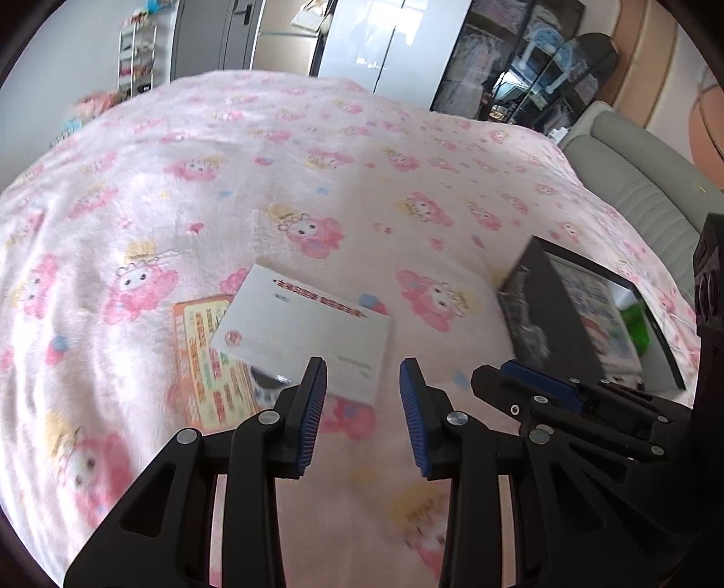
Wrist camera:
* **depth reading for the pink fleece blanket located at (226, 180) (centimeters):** 33
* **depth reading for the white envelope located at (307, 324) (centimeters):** 23
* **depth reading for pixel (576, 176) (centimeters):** 85
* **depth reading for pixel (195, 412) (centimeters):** 16
